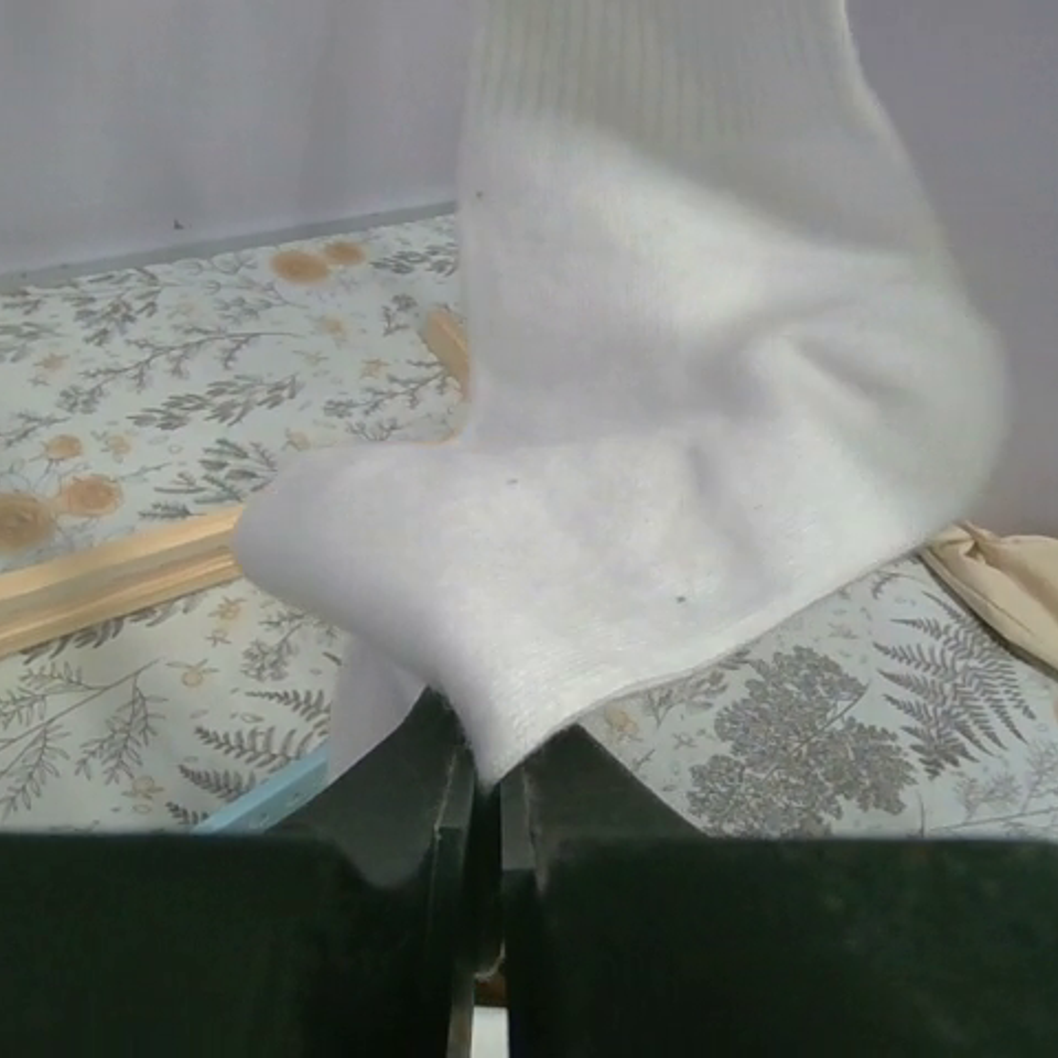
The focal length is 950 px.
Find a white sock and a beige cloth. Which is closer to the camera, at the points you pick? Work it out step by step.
White sock: pixel (737, 384), depth ≈ 14.4 cm
Beige cloth: pixel (1034, 583), depth ≈ 61.8 cm
Depths: 14.4 < 61.8
Answer: white sock
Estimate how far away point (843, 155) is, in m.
0.140
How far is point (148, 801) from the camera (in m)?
0.394
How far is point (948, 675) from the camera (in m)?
0.570
